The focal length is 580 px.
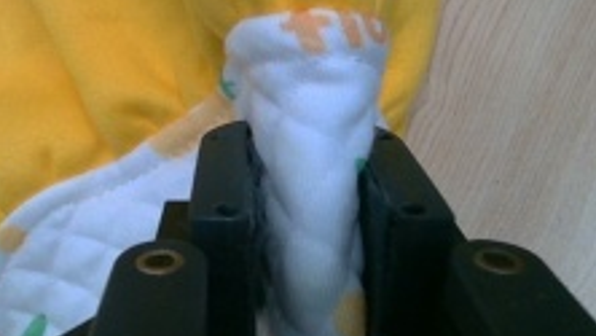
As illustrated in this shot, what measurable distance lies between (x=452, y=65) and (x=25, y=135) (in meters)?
0.122

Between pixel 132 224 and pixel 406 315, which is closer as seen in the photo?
pixel 406 315

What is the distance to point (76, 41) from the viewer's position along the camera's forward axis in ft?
0.353

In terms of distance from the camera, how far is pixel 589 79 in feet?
0.597

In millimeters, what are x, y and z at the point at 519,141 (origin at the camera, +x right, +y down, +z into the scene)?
(63, -8, 176)

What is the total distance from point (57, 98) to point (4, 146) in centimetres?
1.5

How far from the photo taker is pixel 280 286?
0.278 ft

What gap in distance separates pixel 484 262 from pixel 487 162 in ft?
0.341

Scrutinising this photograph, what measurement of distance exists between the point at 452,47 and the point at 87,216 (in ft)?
0.395

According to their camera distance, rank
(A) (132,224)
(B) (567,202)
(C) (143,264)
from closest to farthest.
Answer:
(C) (143,264), (A) (132,224), (B) (567,202)

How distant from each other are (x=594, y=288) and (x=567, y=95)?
5.5 cm

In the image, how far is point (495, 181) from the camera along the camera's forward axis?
0.172 metres

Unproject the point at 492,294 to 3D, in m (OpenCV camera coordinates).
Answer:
(0.021, 0.014, 0.068)

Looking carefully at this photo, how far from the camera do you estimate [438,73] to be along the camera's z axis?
177mm

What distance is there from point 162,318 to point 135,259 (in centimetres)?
1.2

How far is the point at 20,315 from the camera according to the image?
0.115 m

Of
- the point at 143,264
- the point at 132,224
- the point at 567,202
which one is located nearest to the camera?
the point at 143,264

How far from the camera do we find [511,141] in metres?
0.175

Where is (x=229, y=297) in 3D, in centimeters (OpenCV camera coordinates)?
(-0.9, 1.7, 7.7)

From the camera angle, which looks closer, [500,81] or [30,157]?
[30,157]

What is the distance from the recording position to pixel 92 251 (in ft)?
0.353

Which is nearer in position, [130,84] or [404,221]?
[404,221]

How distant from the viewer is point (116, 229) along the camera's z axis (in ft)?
0.347
